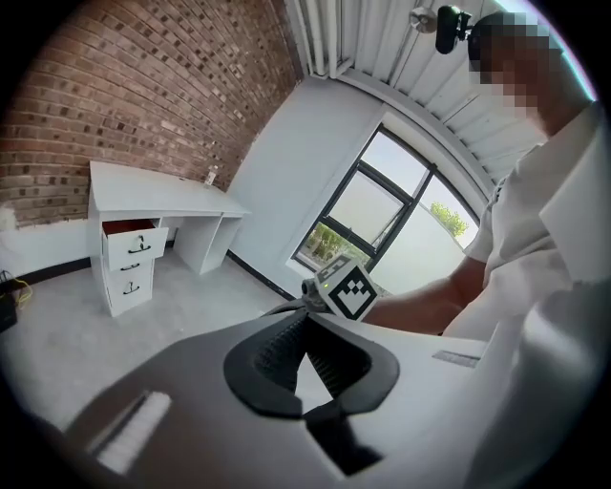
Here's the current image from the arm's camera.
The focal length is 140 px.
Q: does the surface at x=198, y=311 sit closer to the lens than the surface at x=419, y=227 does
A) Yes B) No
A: A
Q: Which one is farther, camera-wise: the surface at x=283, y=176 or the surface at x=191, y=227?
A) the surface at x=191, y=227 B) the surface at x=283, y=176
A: B
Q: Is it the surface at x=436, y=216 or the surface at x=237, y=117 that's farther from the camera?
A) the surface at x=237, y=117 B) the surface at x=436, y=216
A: B
